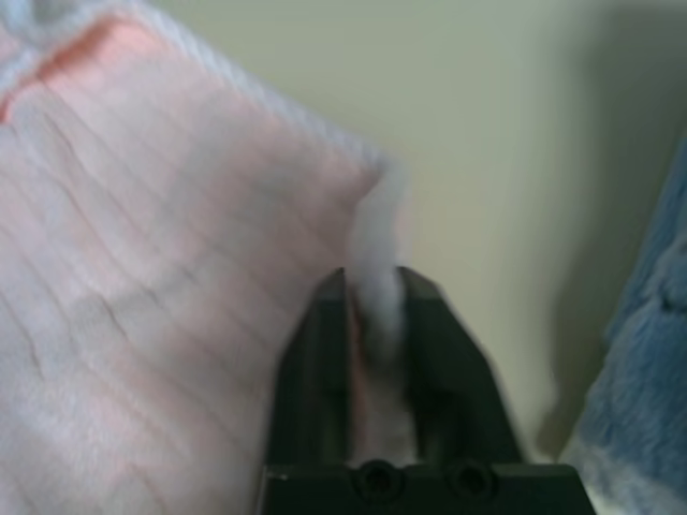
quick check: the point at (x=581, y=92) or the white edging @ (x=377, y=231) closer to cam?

the white edging @ (x=377, y=231)

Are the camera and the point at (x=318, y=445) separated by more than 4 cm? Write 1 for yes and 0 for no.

1

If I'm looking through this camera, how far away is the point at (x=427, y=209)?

about 14.8 cm

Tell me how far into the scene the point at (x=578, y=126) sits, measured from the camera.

about 15.6 cm

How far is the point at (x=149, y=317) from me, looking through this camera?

about 14.0 cm

